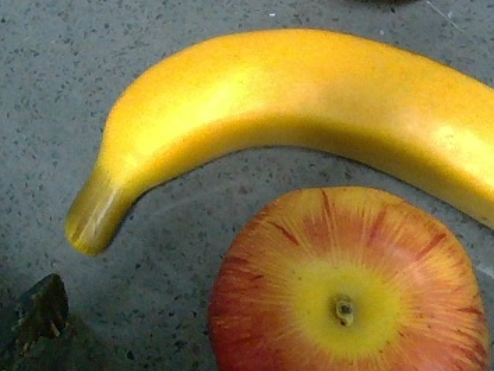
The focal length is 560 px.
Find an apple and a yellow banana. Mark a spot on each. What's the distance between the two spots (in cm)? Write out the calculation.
Apple: at (348, 332), depth ≈ 11.9 cm
Yellow banana: at (364, 101), depth ≈ 17.4 cm
Difference across the image ≈ 5.8 cm
Depth difference = 17.4 - 11.9 = 5.5 cm
Distance = sqrt(difference across the image^2 + depth difference^2) = sqrt(5.8^2 + 5.5^2) = 8.0 cm
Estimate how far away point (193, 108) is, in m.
0.180
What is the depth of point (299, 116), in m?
0.179
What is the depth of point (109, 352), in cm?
18.4
